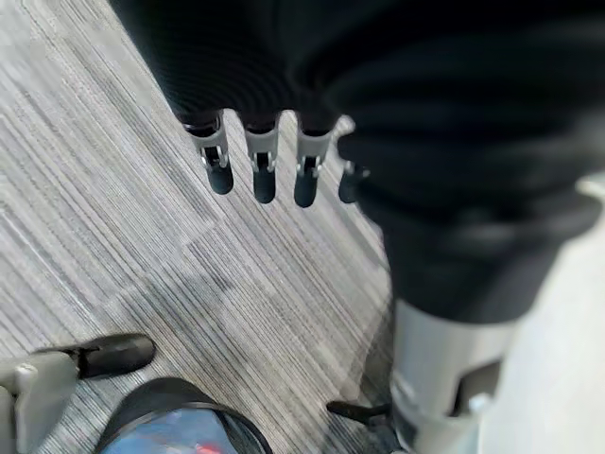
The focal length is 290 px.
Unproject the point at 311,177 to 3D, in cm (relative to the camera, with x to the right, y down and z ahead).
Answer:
(0.1, -4.1, 18.0)

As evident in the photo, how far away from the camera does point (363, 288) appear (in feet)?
2.270

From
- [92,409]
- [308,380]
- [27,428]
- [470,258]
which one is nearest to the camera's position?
[470,258]

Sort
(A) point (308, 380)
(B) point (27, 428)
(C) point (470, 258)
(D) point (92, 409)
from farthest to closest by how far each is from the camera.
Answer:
(A) point (308, 380) → (D) point (92, 409) → (B) point (27, 428) → (C) point (470, 258)

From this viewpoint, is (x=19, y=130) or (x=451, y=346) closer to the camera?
(x=451, y=346)

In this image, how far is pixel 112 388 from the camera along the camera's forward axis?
47.7 cm

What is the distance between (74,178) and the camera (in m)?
0.498

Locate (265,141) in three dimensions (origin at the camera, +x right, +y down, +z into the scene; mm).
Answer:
(-24, -55, 160)

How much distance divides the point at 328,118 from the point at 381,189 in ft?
0.225

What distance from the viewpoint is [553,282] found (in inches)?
15.69

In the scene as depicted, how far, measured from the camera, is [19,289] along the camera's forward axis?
447mm

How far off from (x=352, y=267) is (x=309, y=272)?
0.110 m

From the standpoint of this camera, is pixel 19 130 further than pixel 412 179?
Yes

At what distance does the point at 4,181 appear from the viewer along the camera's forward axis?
459mm

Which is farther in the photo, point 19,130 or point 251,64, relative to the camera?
point 19,130

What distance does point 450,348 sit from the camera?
0.071m

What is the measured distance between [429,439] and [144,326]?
0.530 m

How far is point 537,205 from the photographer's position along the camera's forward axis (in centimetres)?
5.1

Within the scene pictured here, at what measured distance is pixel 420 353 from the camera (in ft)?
0.252

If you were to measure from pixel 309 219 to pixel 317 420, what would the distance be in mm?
416

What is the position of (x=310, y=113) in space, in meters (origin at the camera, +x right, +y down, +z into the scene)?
(0.000, -0.050, 0.113)

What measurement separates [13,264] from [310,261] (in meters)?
0.492

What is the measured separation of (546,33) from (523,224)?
0.028 metres
